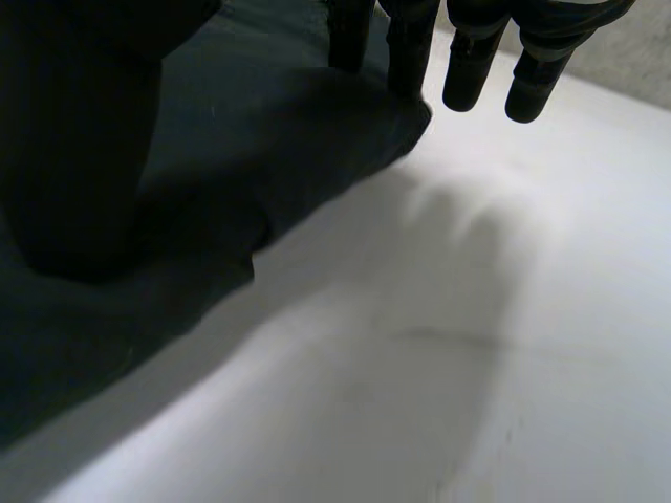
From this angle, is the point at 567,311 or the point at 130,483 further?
the point at 567,311

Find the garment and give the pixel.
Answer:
(262, 136)

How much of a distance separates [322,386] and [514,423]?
5.7 cm

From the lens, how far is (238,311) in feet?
0.44

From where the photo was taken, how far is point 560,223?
0.21 meters

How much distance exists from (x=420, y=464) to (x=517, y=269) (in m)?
0.10

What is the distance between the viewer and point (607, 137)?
34.3 cm

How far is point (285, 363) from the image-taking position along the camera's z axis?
12.2 centimetres

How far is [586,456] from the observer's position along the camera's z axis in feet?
0.38

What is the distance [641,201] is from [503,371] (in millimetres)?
194

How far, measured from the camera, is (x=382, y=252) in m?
0.17

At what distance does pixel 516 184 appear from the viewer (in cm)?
23.8

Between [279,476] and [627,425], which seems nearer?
[279,476]

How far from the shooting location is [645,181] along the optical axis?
11.01 inches

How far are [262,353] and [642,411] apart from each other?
12.1 cm

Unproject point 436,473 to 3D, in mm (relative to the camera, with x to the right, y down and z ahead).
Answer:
(27, 57, 104)

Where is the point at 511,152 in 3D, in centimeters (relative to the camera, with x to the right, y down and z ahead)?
(11.9, -6.4, 27.4)

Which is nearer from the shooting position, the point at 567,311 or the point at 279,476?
the point at 279,476
